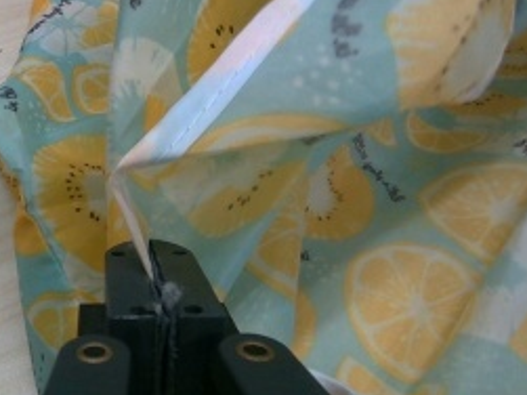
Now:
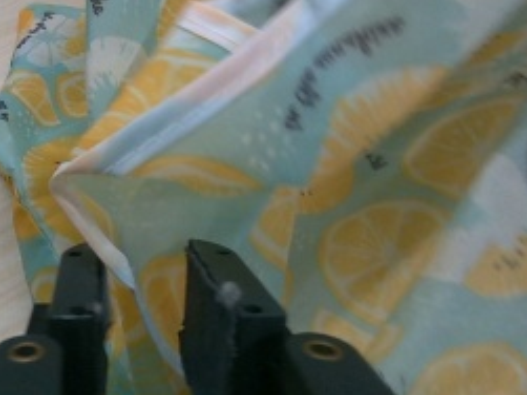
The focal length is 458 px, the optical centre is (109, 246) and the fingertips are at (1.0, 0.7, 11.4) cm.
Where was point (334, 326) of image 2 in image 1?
[360, 378]
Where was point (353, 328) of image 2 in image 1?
[380, 383]
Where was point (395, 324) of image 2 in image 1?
[437, 384]
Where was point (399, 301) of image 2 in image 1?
[434, 358]
